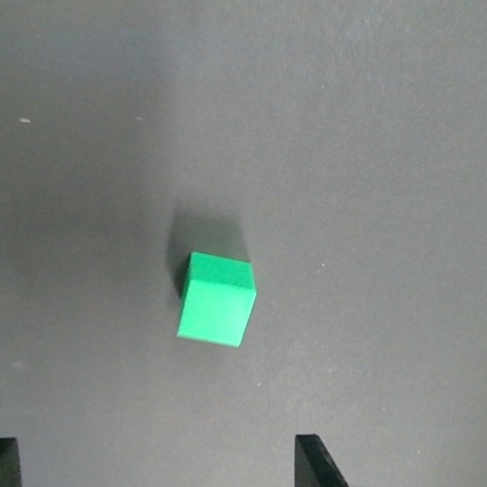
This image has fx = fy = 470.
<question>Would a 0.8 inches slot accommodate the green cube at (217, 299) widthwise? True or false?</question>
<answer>False.</answer>
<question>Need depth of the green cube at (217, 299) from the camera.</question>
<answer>About 24.6 centimetres.</answer>
